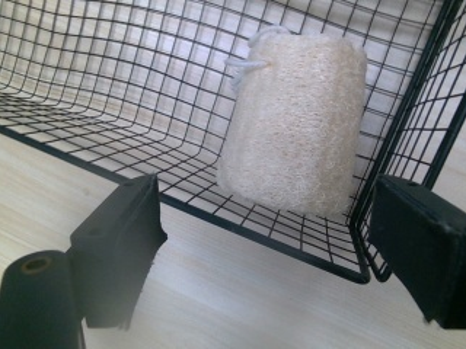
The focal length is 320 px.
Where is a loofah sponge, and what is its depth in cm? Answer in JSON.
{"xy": [290, 124], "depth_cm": 13.6}
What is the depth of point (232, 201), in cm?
21.0
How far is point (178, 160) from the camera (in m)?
0.220
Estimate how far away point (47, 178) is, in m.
0.253
